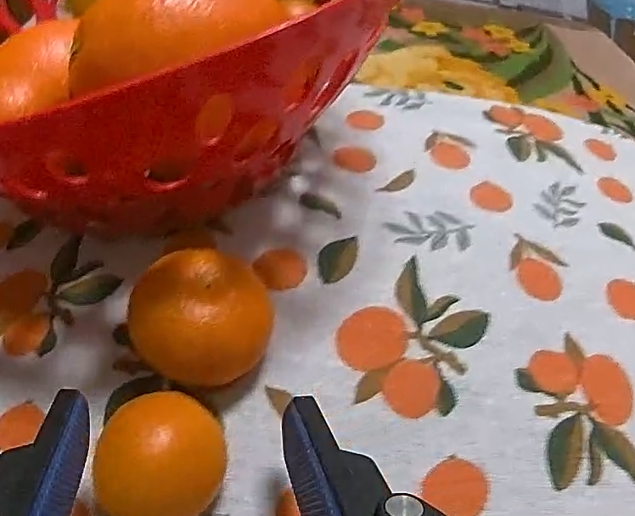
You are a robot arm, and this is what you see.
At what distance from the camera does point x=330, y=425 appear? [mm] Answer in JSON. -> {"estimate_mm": 152}
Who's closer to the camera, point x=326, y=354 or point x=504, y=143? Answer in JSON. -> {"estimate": "point x=326, y=354"}
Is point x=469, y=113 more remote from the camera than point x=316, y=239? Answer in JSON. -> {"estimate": true}
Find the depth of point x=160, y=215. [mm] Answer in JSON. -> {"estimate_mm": 184}
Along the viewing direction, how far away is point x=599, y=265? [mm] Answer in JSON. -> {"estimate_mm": 201}
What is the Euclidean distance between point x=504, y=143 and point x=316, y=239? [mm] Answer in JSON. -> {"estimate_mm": 125}
